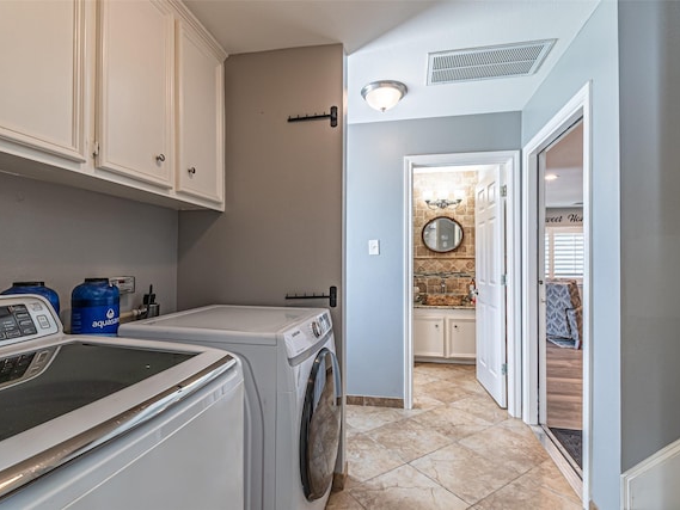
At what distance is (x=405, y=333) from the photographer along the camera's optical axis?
2.69 metres

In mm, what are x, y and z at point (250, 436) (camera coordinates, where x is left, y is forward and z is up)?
(305, 1152, -620)

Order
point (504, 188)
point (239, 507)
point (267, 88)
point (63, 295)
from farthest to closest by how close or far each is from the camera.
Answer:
point (504, 188) > point (267, 88) > point (63, 295) > point (239, 507)

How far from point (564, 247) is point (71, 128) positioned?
703 cm

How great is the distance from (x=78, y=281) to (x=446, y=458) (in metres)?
2.16

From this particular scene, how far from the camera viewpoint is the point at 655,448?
1342 millimetres

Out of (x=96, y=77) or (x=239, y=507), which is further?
(x=96, y=77)

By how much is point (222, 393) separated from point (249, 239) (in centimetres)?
122

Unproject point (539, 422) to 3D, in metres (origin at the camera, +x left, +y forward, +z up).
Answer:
(-1.44, 2.44, -1.21)

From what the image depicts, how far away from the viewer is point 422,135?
9.10 feet

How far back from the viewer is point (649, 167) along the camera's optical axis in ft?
4.43

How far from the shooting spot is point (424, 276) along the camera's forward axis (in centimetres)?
440

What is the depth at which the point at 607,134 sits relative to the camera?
4.72 ft

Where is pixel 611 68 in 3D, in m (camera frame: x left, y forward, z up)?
(-1.14, 1.41, 0.78)

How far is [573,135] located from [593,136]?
1.91m

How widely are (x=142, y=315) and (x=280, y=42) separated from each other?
1.61m

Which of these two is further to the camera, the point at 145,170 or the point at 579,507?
the point at 579,507

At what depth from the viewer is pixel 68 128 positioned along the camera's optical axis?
105 cm

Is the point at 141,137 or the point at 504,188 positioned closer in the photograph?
the point at 141,137

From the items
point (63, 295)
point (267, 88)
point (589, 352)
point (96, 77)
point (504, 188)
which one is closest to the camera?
point (96, 77)

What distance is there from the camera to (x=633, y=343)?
135 centimetres

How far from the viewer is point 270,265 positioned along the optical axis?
1.89 metres

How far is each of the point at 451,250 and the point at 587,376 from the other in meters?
2.81
